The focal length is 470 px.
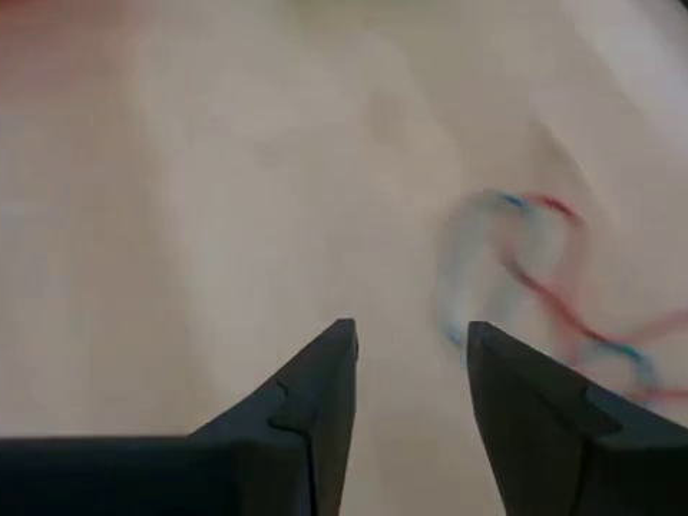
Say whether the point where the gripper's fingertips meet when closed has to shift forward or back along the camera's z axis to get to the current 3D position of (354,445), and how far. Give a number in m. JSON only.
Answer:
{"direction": "forward", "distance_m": 0.071}

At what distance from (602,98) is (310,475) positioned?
24.6 cm

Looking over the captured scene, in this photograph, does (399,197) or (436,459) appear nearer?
(436,459)

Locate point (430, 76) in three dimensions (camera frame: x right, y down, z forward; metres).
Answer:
(0.046, -0.095, 0.240)

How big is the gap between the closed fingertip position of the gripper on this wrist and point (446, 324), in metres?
0.091

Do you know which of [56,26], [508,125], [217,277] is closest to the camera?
[217,277]

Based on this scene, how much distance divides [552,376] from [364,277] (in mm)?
130

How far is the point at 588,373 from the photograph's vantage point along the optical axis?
18.5 cm

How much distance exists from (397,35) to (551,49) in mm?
83

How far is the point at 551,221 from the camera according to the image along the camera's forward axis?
0.209m

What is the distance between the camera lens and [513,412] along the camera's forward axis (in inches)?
3.06

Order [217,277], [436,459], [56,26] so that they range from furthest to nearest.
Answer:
[56,26] > [217,277] > [436,459]

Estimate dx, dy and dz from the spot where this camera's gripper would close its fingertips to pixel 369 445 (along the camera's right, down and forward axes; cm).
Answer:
(-0.7, 5.4, 7.1)

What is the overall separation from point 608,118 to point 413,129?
100 millimetres

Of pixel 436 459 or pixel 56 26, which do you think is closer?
pixel 436 459

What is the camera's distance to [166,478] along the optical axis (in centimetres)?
3.6

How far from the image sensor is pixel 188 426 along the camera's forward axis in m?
0.184

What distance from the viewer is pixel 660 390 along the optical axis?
0.182 meters

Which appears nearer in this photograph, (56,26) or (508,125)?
(508,125)

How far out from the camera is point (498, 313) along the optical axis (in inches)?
7.69

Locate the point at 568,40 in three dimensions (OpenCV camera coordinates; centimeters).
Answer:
(12.3, -11.9, 24.6)

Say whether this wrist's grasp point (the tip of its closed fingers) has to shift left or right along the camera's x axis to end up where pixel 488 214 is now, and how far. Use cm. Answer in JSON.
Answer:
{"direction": "right", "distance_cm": 5.0}

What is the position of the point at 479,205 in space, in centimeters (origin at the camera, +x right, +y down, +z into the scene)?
(6.3, -2.4, 21.3)

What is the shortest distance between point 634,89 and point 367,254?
0.550ft

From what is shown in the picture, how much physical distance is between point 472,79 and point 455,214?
0.079 meters

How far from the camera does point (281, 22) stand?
256mm

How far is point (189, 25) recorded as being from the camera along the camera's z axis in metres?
0.258
